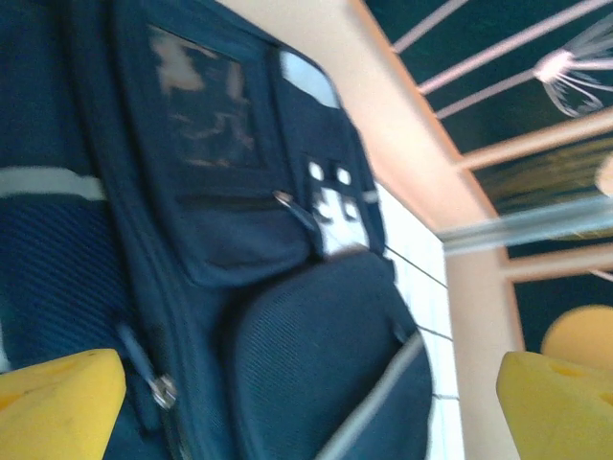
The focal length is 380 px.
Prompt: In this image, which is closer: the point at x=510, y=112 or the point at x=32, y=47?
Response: point at x=32, y=47

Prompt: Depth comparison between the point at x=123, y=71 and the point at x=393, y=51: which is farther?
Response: point at x=393, y=51

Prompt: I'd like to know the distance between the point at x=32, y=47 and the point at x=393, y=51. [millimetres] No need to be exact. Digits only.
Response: 344

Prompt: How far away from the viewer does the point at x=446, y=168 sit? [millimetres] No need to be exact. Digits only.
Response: 601

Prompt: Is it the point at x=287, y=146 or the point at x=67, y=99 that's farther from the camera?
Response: point at x=287, y=146

